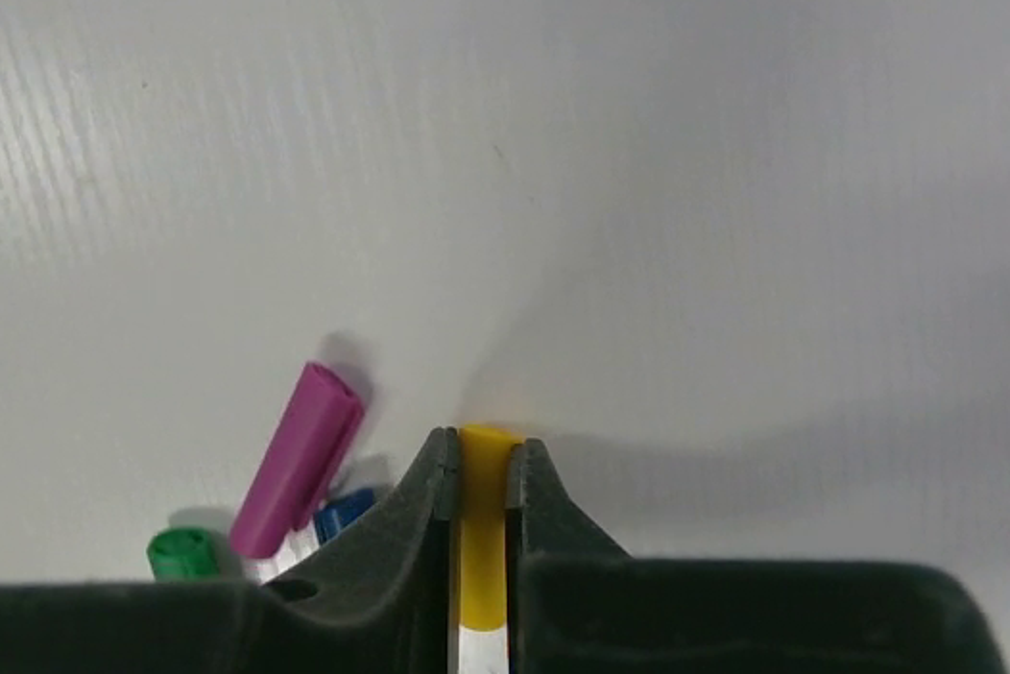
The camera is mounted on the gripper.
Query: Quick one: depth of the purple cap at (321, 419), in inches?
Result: 5.8 in
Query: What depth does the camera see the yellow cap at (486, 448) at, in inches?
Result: 5.8 in
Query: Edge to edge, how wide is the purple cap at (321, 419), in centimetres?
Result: 1.4 cm
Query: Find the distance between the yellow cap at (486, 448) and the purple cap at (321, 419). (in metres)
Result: 0.033 m
